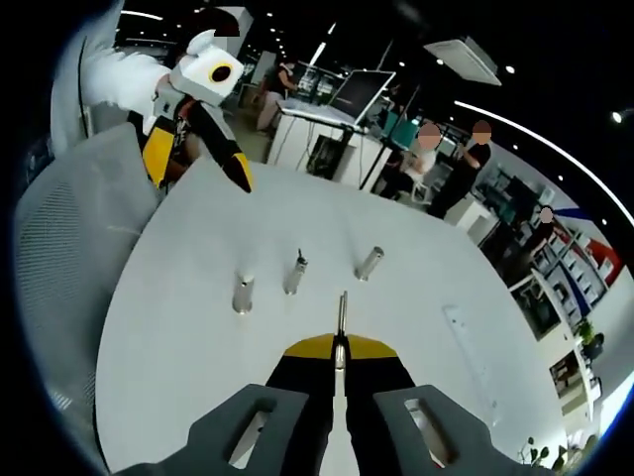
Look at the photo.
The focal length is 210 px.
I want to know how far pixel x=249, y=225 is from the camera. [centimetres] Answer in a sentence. The camera sees pixel x=249, y=225 at a depth of 34.7 centimetres.
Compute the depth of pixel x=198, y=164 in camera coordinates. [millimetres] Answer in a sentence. Seen from the camera, pixel x=198, y=164 lies at a depth of 429 millimetres.
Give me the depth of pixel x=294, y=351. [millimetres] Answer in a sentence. Seen from the camera, pixel x=294, y=351 lies at a depth of 89 millimetres.
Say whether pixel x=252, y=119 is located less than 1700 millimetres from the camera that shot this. nope
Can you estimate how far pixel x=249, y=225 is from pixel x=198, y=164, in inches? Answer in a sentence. The distance from pixel x=198, y=164 to pixel x=249, y=225 is 10.5 inches.
